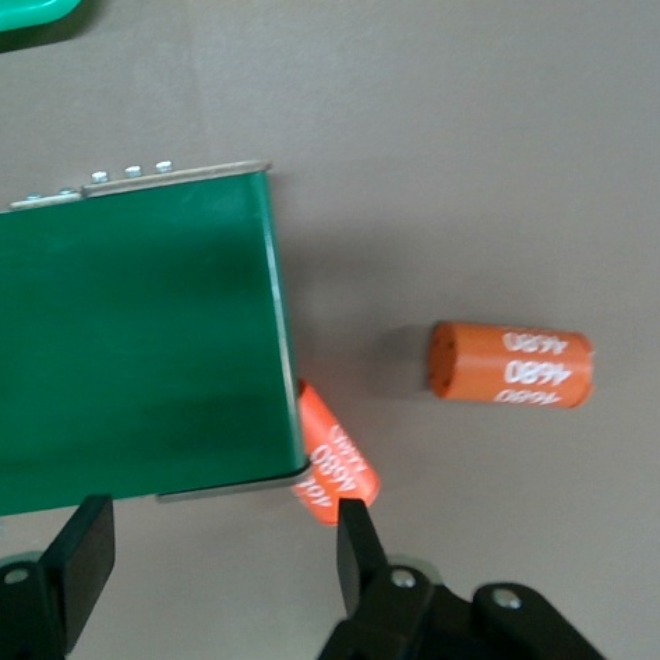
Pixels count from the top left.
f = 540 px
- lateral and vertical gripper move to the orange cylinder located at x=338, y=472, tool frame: right: 5.5 cm, then down: 4.1 cm
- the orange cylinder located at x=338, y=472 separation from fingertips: 15.9 cm
